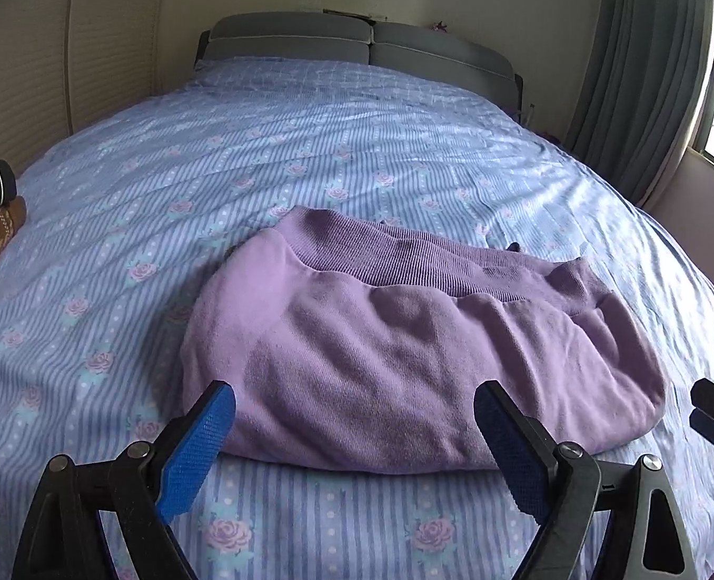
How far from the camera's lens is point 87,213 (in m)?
0.25

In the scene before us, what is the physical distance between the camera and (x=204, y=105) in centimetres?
64.4

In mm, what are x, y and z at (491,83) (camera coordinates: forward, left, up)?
(1433, -753, 1157)

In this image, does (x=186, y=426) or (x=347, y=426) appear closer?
(x=186, y=426)

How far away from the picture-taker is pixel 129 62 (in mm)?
1149

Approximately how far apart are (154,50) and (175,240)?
2.18 metres

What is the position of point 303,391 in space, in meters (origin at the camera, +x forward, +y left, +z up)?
(0.146, 0.025, -0.048)

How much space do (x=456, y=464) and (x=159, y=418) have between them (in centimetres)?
15.8

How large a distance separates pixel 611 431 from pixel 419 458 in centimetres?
15.0

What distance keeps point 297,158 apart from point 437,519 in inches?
15.33

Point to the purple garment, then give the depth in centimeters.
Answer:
(411,359), 16.3 centimeters

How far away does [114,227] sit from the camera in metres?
0.24

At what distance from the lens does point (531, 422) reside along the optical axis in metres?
0.08

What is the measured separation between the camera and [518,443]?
7.5 centimetres

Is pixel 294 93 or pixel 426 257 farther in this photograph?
pixel 294 93

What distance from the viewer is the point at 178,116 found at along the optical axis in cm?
52.8

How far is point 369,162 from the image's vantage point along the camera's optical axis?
15.08 inches

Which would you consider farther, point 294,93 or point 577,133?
point 577,133
